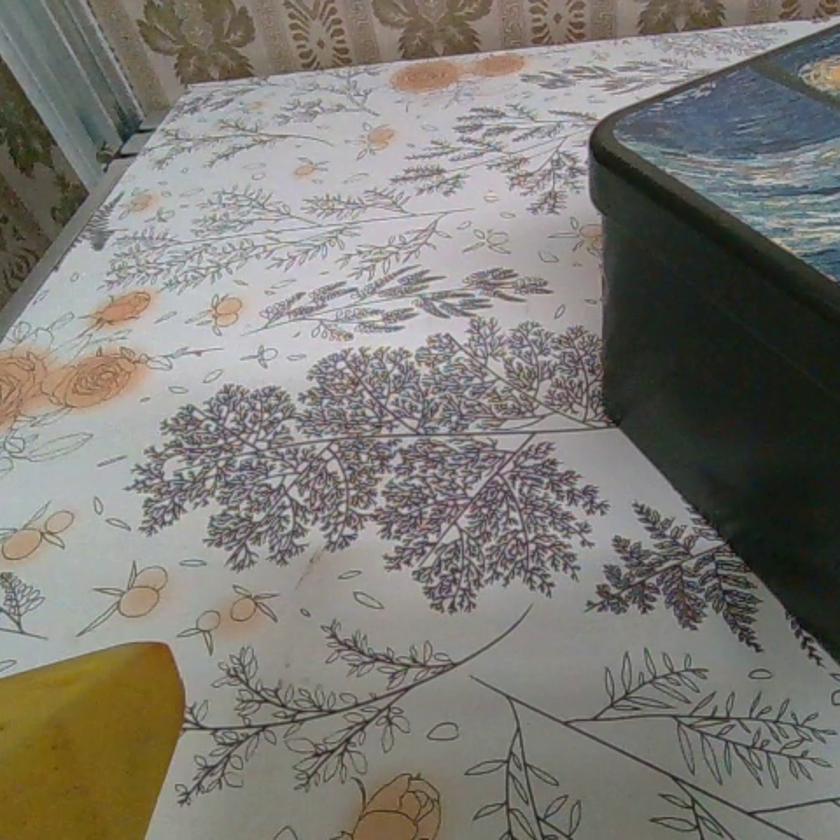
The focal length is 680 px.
**Question:** gripper to the box @ (832, 210) move?? left right up down fwd back
**Answer:** right 0.056m, up 0.053m, forward 0.054m

